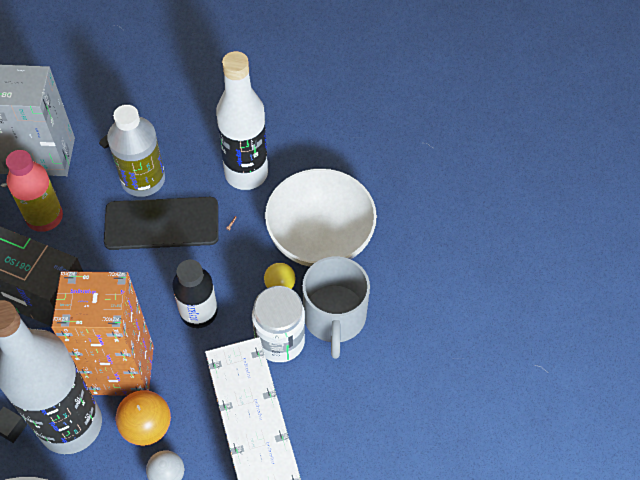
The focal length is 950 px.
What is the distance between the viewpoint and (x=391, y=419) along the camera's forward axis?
45.04 inches

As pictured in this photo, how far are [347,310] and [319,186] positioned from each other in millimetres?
178

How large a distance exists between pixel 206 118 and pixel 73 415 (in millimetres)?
499

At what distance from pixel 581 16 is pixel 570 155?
0.868ft

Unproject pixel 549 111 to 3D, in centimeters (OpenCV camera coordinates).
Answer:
(33.1, -18.5, 137.6)

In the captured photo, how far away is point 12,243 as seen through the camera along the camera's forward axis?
1150 millimetres

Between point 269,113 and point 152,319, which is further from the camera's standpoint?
point 269,113

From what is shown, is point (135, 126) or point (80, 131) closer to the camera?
point (135, 126)

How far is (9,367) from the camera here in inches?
36.70

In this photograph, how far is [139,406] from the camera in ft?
3.540

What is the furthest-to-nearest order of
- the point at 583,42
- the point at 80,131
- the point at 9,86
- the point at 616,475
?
1. the point at 583,42
2. the point at 80,131
3. the point at 9,86
4. the point at 616,475

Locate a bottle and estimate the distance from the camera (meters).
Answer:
[136,152], 1.209 meters

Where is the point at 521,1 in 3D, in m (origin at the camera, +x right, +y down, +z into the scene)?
(0.313, -0.370, 1.481)

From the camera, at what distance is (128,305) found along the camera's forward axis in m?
1.020

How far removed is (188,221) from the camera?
126.7 cm

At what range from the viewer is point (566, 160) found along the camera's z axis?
133.4 cm

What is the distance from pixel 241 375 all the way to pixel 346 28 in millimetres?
608

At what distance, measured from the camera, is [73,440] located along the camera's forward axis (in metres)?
1.086
